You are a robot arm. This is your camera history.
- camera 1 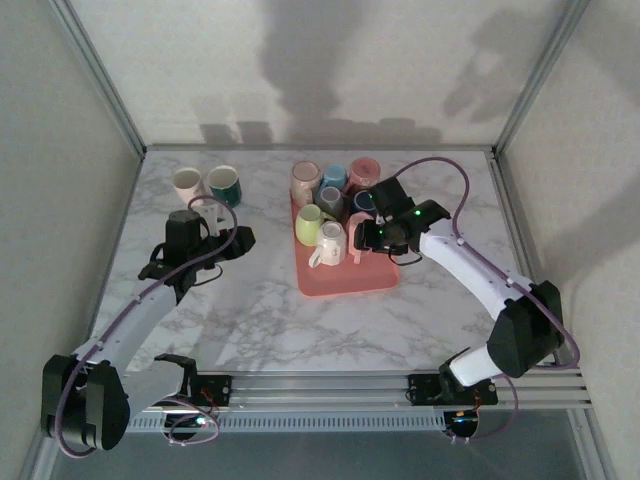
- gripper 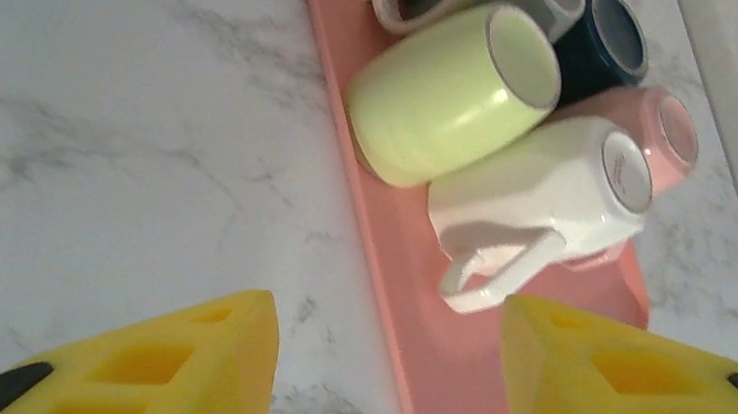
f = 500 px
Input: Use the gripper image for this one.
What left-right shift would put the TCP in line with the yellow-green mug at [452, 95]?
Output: Right: 2.8 centimetres
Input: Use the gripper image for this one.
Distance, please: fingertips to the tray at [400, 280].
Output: 19.9 centimetres
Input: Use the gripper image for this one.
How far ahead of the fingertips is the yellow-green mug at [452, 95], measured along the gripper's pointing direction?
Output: 15.7 centimetres
